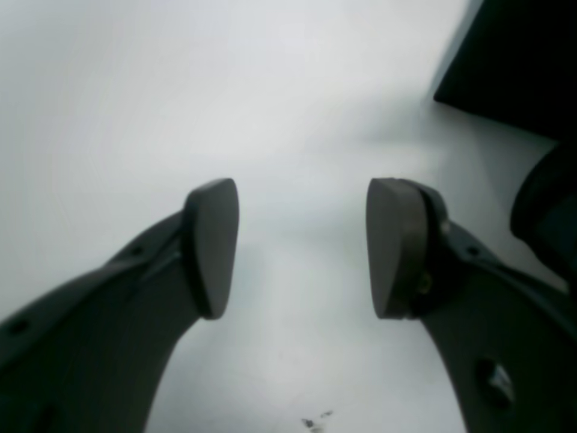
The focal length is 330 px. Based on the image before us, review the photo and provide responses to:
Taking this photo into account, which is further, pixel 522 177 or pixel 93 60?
pixel 93 60

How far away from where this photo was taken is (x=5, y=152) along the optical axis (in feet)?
0.858

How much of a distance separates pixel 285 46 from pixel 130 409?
0.746 feet

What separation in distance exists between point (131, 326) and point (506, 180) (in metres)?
0.202

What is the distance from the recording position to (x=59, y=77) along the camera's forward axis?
0.263 m

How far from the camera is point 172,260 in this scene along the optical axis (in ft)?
0.266

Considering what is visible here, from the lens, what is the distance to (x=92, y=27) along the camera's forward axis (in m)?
0.266

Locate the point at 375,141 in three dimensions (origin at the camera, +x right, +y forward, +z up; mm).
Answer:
(56, 204, 48)

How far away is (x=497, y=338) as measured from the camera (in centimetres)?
6.3

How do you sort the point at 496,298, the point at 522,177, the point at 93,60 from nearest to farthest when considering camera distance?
the point at 496,298
the point at 522,177
the point at 93,60

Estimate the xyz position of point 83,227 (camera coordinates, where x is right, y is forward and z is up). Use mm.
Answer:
(-142, 237, -8)

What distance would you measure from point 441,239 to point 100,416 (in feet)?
0.266

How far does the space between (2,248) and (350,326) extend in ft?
0.829

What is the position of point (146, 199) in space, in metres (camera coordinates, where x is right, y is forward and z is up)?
(-0.096, 0.231, 0.012)

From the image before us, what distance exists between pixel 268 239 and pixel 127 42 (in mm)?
190

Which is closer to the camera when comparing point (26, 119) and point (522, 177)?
point (522, 177)

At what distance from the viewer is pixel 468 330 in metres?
0.072

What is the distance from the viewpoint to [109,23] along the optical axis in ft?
0.865

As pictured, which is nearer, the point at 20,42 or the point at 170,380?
the point at 170,380

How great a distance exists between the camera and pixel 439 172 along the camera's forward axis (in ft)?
0.633

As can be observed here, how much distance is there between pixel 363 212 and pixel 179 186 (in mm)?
125

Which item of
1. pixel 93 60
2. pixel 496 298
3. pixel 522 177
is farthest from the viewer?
pixel 93 60

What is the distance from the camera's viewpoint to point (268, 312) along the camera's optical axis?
0.199m
